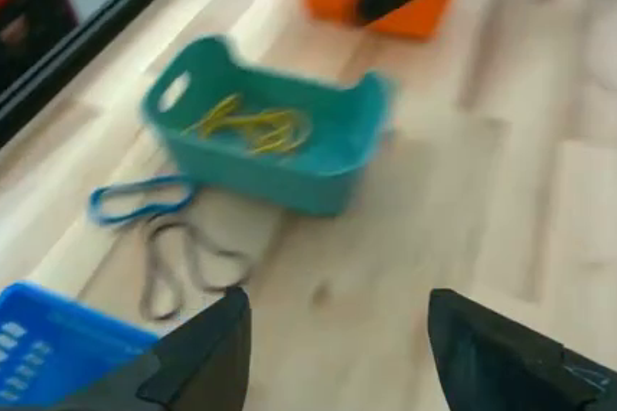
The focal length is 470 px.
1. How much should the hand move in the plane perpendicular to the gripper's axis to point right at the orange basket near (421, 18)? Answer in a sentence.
Correction is 9.7 centimeters to the right and 8.9 centimeters up.
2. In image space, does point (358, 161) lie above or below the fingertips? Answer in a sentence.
Point (358, 161) appears above the fingertips in the photo.
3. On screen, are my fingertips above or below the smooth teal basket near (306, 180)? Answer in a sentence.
In the 2D image, the fingertips are below the smooth teal basket near (306, 180).
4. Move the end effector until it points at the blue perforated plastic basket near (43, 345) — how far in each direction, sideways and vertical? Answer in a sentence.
The move is 15.3 centimeters to the left and 9.5 centimeters down.
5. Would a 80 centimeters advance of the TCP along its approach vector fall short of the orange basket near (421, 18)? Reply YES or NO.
NO
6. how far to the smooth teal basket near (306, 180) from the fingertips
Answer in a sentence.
The gap is 17.9 centimeters.
